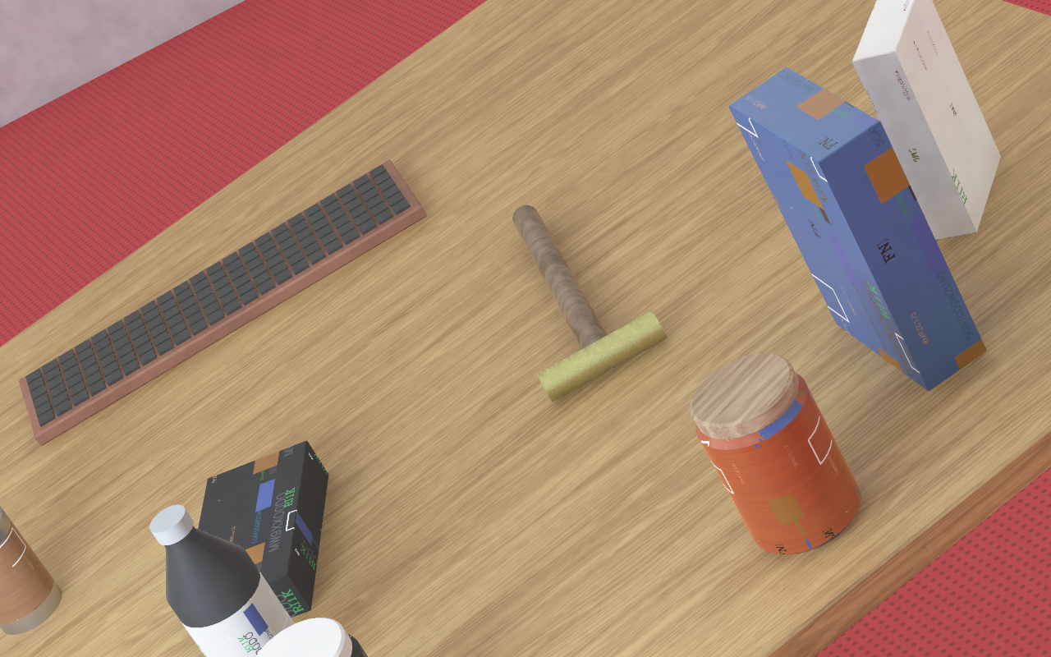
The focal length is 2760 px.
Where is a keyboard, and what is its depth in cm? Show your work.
Pixel: (218, 300)
Endpoints: (28, 414), (408, 187)
Span in the image = sqrt((408 - 28)**2 + (414 - 187)**2) = 443 px
True span ~ 43.2 cm
Distance = focal length * true span / span in the image = 2760 * 43.2 / 443 = 269.1 cm
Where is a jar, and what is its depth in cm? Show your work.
Pixel: (775, 454)
Endpoints: (727, 363), (822, 545)
Span in the image = sqrt((822 - 727)**2 + (545 - 363)**2) = 205 px
True span ~ 14.7 cm
Distance = focal length * true span / span in the image = 2760 * 14.7 / 205 = 197.9 cm
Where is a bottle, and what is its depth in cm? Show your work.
Pixel: (216, 589)
Endpoints: (172, 608), (249, 555)
Span in the image = sqrt((249 - 172)**2 + (608 - 555)**2) = 93 px
True span ~ 6.8 cm
Distance = focal length * true span / span in the image = 2760 * 6.8 / 93 = 201.8 cm
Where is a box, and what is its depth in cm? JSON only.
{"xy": [928, 113], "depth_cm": 217.3}
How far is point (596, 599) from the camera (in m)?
2.065
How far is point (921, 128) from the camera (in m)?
2.174
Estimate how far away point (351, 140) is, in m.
2.888
